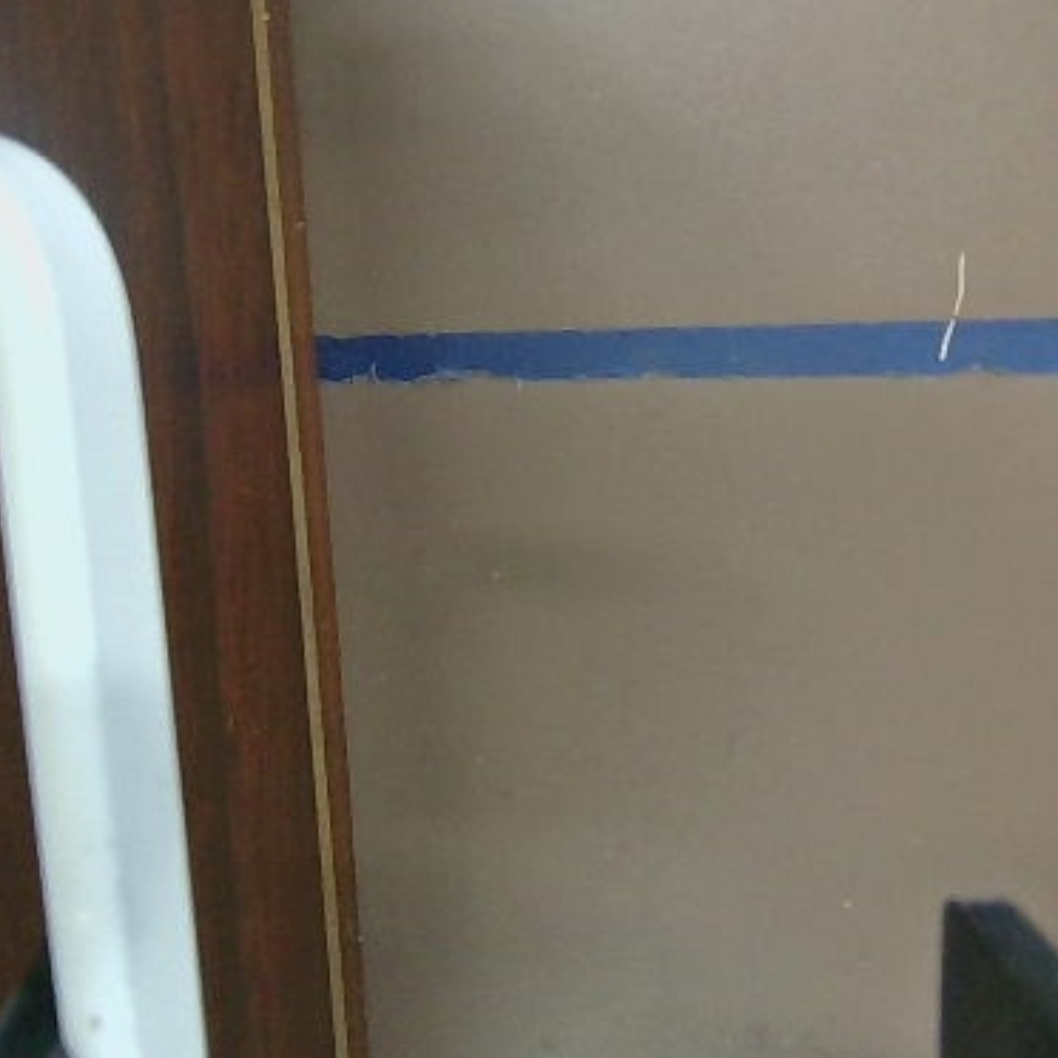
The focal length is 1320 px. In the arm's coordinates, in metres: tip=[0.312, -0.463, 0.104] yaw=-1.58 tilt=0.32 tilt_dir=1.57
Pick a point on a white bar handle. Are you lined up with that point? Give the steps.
White bar handle: pixel (18, 231)
Going straight down, the gripper lands at: (665, 695)
Offset right in the image ≈ -0.033 m
Offset up in the image ≈ 0.084 m
Image right, in the arm's axes = (cos(yaw), sin(yaw)) = (cos(-1.58), sin(-1.58)) = (-0.009, -1.000)
Image up, in the arm's axes = (-sin(yaw), cos(yaw)) = (1.000, -0.009)
Move = offset right * image right + offset up * image up = -0.033 * (-0.009, -1.000) + 0.084 * (1.000, -0.009) = (0.084, 0.032) m
Target = tip + move = (0.312, -0.463) + (0.084, 0.032) = (0.396, -0.431) m
Length of the move = sqrt(0.084^2 + 0.032^2) = 0.090 m
Lined up (within 0.02 m)? 0.090 >= 0.02, so no
